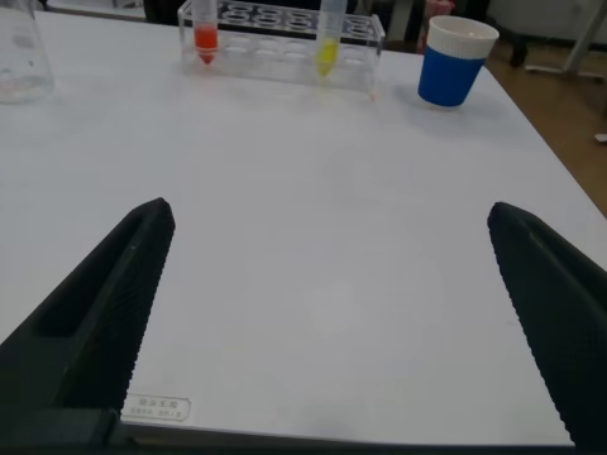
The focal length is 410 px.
Pixel (516, 89) and pixel (373, 341): which is further from the camera?
pixel (516, 89)

Pixel (249, 24) and pixel (578, 180): which is further from the camera?
pixel (578, 180)

Pixel (402, 56) and pixel (538, 97): which is further from the camera?
pixel (538, 97)

What's the camera depth reading for pixel (362, 58) in inches?
23.7 inches

Please compute the straight-line distance between pixel (538, 97) and pixel (373, 341). Give it in inches.
106.6 inches

What distance separates pixel (578, 180) from pixel (516, 89) in inches?
37.1 inches

